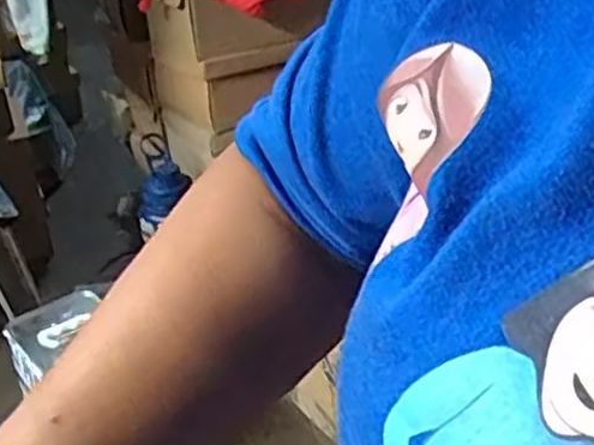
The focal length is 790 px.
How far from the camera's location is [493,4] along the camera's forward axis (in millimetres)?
195

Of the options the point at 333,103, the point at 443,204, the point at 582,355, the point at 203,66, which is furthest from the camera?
the point at 203,66

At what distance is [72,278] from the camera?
1354mm

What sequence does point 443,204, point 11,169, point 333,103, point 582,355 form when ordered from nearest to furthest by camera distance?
point 582,355 → point 443,204 → point 333,103 → point 11,169

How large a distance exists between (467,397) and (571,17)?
0.09m

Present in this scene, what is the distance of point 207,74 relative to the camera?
3.477 feet

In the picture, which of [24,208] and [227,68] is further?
[24,208]

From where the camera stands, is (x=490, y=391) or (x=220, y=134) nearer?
(x=490, y=391)

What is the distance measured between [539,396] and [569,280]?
2.5cm

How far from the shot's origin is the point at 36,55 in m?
1.00

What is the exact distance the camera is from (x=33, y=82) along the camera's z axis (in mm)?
1620

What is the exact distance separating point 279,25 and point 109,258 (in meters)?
0.56

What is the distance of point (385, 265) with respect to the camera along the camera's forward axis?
20.5 cm

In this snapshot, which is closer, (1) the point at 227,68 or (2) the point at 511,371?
(2) the point at 511,371

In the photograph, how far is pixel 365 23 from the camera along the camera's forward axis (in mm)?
257

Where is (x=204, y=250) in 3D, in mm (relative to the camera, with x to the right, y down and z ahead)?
(-36, 11, 312)

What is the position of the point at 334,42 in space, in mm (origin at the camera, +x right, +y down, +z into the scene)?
(13, -63, 278)

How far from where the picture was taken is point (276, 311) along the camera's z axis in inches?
12.80

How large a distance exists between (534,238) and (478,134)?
33 mm

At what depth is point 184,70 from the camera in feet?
3.62

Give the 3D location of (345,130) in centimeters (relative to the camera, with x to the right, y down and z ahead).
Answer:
(1.7, -3.3, 28.0)

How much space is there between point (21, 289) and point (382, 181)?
0.91 metres

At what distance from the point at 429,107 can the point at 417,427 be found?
0.266 feet
